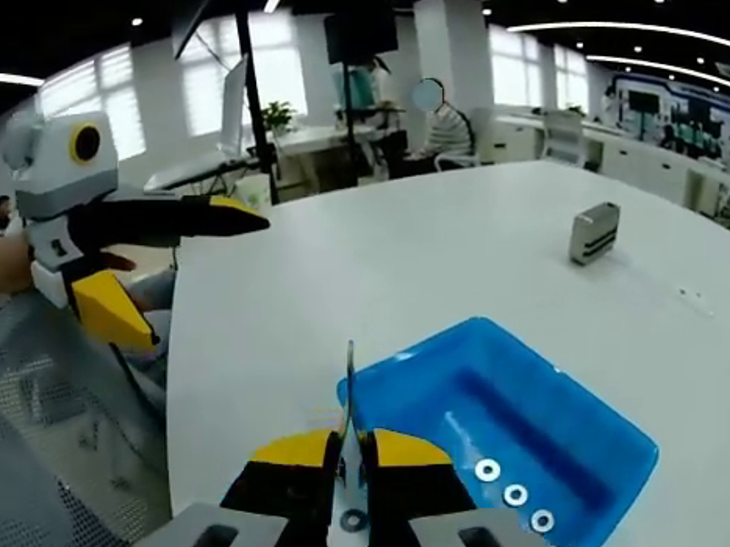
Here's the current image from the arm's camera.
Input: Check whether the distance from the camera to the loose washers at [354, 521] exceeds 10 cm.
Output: yes
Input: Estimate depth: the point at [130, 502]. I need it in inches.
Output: 5.4 in
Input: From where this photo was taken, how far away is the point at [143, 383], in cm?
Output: 22.6 cm
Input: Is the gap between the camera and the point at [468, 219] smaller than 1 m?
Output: yes
